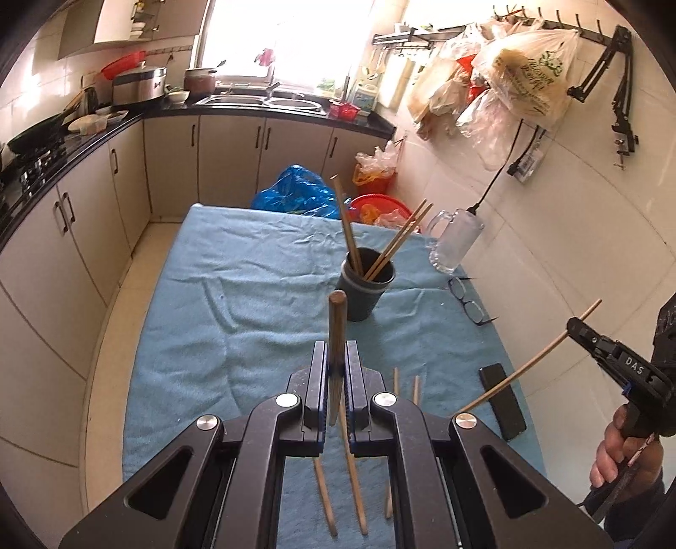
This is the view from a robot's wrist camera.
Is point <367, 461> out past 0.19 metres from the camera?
yes
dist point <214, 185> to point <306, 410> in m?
1.59 metres
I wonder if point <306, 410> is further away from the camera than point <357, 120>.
no
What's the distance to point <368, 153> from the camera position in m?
1.38 metres
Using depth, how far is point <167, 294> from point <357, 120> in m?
1.46 metres
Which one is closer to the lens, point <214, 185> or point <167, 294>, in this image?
point <167, 294>
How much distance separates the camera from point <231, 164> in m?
1.28 metres
